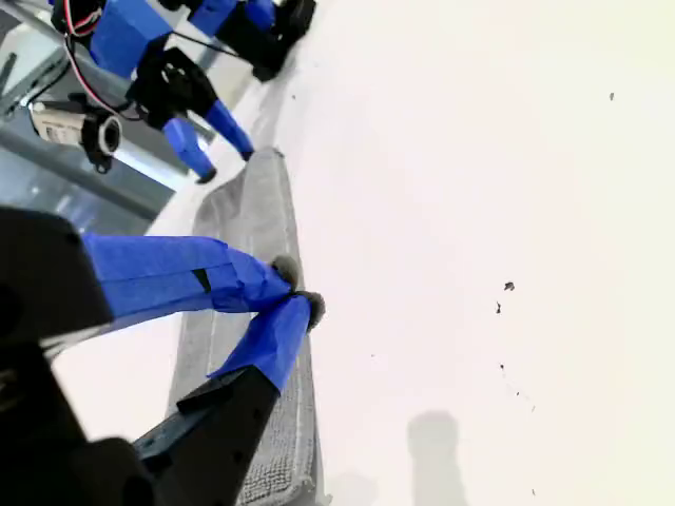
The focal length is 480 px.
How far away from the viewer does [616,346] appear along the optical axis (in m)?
0.134

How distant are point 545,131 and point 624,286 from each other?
0.080 m

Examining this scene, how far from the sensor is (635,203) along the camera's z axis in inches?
5.90

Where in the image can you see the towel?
[218, 335]

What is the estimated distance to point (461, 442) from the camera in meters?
0.157

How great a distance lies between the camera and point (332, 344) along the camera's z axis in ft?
0.773

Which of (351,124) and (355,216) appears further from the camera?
(351,124)

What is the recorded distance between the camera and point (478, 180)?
211 millimetres

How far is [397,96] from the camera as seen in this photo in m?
0.315

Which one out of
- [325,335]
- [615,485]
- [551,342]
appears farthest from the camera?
[325,335]

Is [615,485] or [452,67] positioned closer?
[615,485]

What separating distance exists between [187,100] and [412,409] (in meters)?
0.394

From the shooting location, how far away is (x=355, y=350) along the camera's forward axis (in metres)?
0.219

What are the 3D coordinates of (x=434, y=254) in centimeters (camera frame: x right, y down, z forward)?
(4.1, 0.1, 21.0)

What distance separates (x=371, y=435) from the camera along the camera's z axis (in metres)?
0.187

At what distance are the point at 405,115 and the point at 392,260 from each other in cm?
10.9

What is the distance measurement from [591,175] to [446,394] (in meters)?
0.092

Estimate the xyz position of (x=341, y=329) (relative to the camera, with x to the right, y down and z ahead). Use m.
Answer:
(0.000, 0.038, 0.236)
